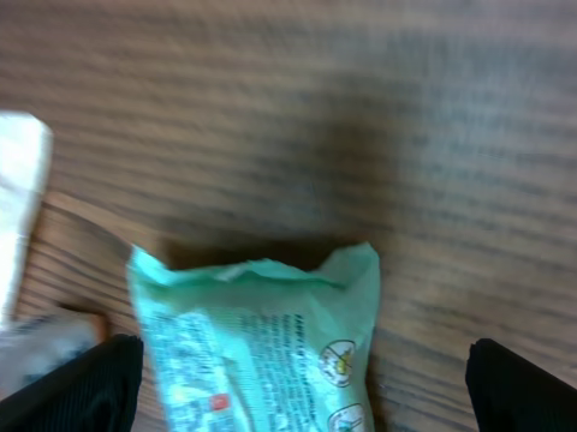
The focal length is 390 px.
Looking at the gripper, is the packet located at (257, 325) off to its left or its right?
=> left
